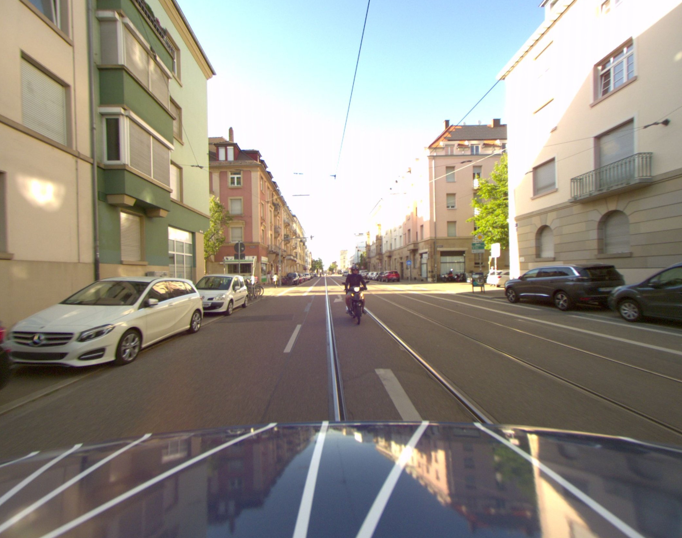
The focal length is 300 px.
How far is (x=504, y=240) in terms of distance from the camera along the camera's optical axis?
3024 cm

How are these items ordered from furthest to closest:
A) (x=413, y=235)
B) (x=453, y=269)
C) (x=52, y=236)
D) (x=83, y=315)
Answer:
1. (x=413, y=235)
2. (x=453, y=269)
3. (x=52, y=236)
4. (x=83, y=315)

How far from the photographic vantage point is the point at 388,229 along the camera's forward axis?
182ft

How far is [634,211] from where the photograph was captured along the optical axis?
40.7ft

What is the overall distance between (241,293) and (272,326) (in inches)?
166

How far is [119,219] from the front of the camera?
10.9 metres

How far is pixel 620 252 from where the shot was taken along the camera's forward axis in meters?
13.3

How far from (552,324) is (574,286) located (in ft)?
9.68

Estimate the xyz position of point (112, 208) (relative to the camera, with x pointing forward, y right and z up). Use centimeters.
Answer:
(1016, -817, 216)

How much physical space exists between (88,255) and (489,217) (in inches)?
1235

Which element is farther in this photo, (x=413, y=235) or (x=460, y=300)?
(x=413, y=235)

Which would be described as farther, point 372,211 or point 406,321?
point 372,211

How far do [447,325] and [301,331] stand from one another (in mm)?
4187

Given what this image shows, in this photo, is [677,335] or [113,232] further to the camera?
[113,232]

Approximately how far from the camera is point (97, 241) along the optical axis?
958 cm

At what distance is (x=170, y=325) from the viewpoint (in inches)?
258

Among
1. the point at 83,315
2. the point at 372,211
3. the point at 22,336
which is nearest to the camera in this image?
the point at 22,336

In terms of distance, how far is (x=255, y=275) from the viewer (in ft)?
112

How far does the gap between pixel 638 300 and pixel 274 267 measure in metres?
37.8

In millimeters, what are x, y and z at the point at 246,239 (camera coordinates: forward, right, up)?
(34130, -11215, 3472)

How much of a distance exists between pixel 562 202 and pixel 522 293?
21.3ft

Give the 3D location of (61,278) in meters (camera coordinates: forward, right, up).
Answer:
(8.10, -8.07, -0.27)

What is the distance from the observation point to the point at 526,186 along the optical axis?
18661 millimetres
